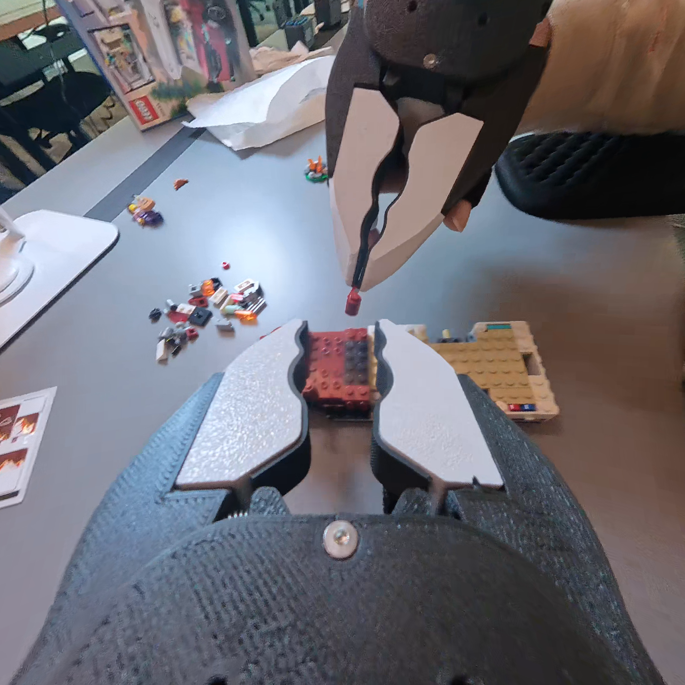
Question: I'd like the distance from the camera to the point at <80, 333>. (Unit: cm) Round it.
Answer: roughly 26 centimetres

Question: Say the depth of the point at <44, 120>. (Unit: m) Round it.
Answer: roughly 1.54 metres

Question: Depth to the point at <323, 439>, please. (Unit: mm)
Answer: roughly 188 millimetres

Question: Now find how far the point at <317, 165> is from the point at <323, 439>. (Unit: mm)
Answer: roughly 310 millimetres

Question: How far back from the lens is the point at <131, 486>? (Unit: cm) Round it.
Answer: roughly 6 centimetres

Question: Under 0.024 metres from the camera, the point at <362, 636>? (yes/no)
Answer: no

